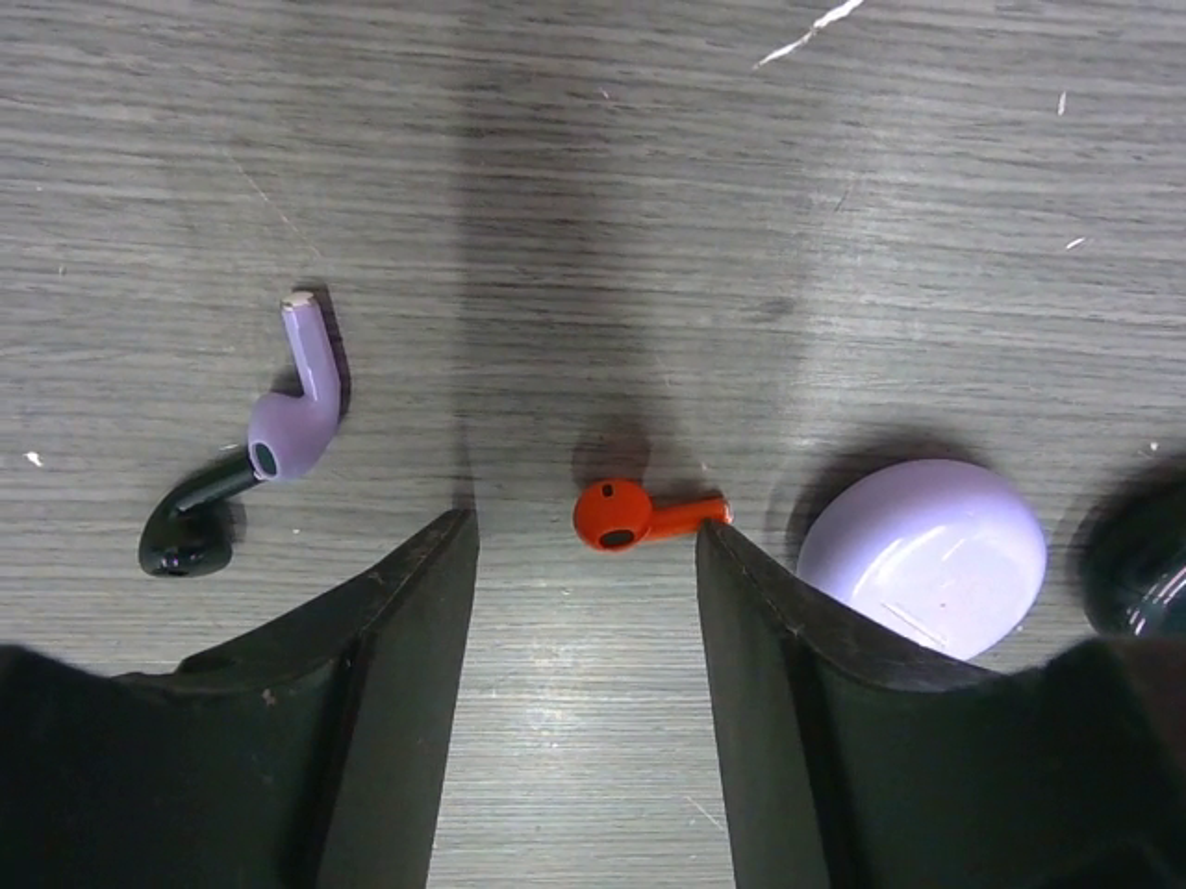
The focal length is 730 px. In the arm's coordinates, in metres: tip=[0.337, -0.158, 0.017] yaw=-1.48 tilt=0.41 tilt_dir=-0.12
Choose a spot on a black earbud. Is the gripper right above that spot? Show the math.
Black earbud: pixel (188, 532)
Spot straight below the gripper: (582, 529)
Offset right in the picture ~ -0.076 m
Offset up in the picture ~ 0.005 m
Picture right, in the arm's axes = (cos(yaw), sin(yaw)) = (cos(-1.48), sin(-1.48)) = (0.091, -0.996)
Picture up, in the arm's axes = (-sin(yaw), cos(yaw)) = (0.996, 0.091)
Move = offset right * picture right + offset up * picture up = -0.076 * (0.091, -0.996) + 0.005 * (0.996, 0.091) = (-0.002, 0.076) m
Goal = tip + move = (0.337, -0.158) + (-0.002, 0.076) = (0.335, -0.082) m
Distance to move = sqrt((-0.002)**2 + 0.076**2) = 0.076 m
Lined up (within 0.02 m)? 0.076 >= 0.02, so no
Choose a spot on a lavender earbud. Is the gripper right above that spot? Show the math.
Lavender earbud: pixel (290, 430)
Spot straight below the gripper: (582, 529)
Offset right in the picture ~ -0.052 m
Offset up in the picture ~ 0.029 m
Picture right, in the arm's axes = (cos(yaw), sin(yaw)) = (cos(-1.48), sin(-1.48)) = (0.091, -0.996)
Picture up, in the arm's axes = (-sin(yaw), cos(yaw)) = (0.996, 0.091)
Move = offset right * picture right + offset up * picture up = -0.052 * (0.091, -0.996) + 0.029 * (0.996, 0.091) = (0.024, 0.054) m
Goal = tip + move = (0.337, -0.158) + (0.024, 0.054) = (0.361, -0.104) m
Distance to move = sqrt(0.024**2 + 0.054**2) = 0.059 m
Lined up (within 0.02 m)? 0.059 >= 0.02, so no
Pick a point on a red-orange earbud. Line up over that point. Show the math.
Red-orange earbud: pixel (616, 517)
Spot straight below the gripper: (582, 529)
Offset right in the picture ~ 0.006 m
Offset up in the picture ~ 0.007 m
Picture right, in the arm's axes = (cos(yaw), sin(yaw)) = (cos(-1.48), sin(-1.48)) = (0.091, -0.996)
Picture up, in the arm's axes = (-sin(yaw), cos(yaw)) = (0.996, 0.091)
Move = offset right * picture right + offset up * picture up = 0.006 * (0.091, -0.996) + 0.007 * (0.996, 0.091) = (0.008, -0.005) m
Goal = tip + move = (0.337, -0.158) + (0.008, -0.005) = (0.345, -0.163) m
Distance to move = sqrt(0.008**2 + (-0.005)**2) = 0.009 m
Already lined up (within 0.02 m)? 0.009 < 0.02, so yes
